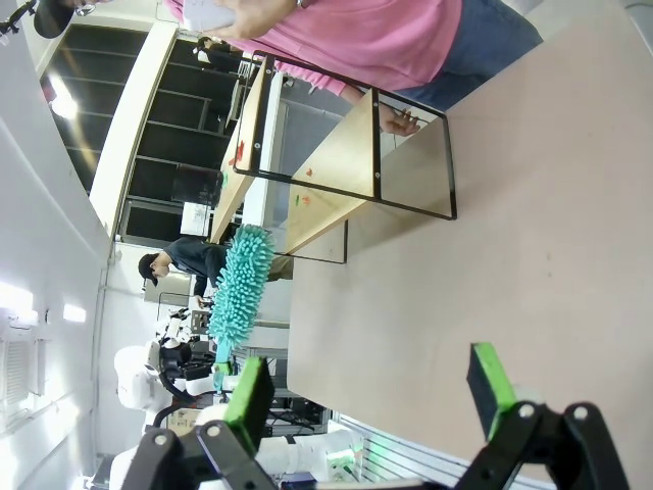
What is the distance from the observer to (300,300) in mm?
1185

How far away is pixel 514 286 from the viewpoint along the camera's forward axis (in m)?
0.442

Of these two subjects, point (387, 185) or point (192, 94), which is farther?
point (192, 94)

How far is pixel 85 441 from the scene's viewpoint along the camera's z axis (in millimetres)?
3335

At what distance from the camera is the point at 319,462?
42.07 inches

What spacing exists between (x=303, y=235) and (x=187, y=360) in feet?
1.519

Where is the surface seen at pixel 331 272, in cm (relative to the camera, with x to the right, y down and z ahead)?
(-0.2, 5.3, 99.7)

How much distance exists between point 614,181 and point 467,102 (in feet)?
1.034

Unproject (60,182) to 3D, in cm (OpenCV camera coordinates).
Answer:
(-241.7, -62.5, 263.8)

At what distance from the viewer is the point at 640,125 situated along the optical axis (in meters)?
0.287

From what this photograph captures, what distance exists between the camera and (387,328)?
0.704 metres

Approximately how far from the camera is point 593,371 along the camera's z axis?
31.3 centimetres

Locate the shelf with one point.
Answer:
(347,143)

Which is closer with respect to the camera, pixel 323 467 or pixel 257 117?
pixel 257 117

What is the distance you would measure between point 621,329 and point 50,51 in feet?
21.781

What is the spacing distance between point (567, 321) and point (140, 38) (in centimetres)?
626.1

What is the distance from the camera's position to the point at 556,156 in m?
0.400

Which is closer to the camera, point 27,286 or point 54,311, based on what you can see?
point 27,286
